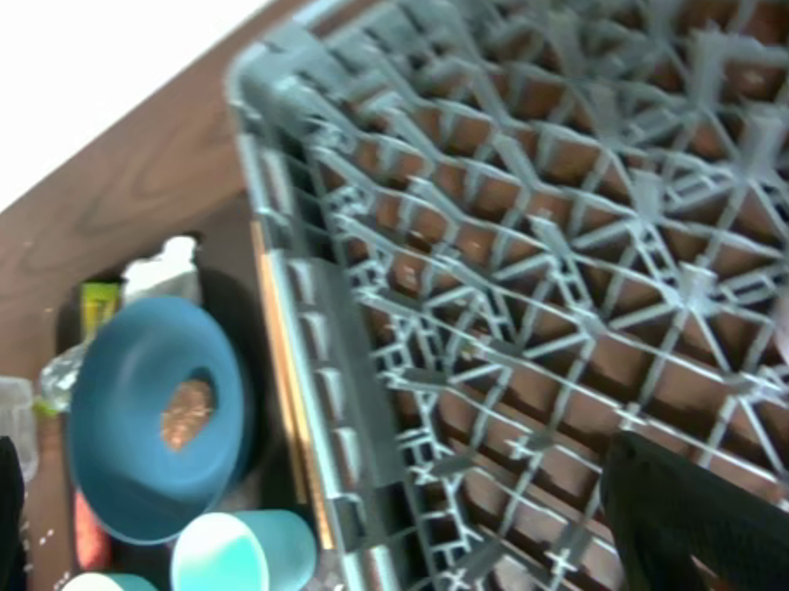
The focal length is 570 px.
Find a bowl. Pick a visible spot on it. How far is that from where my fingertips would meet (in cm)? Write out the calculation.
Where the fingertips would meet: at (313, 481), depth ≈ 9.5 cm
Bowl: at (152, 487), depth ≈ 50.9 cm
Ahead = object depth − fingertip depth = 50.9 − 9.5 = 41.4 cm
Right of the fingertips ≈ -14.7 cm
Down from the fingertips ≈ 15.8 cm
Distance = √(ahead² + right² + down²) = √(41.4² + (-14.7)² + 15.8²) = 46.7 cm
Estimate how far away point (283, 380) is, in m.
0.463
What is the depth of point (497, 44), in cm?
41.8
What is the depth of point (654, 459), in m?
0.081
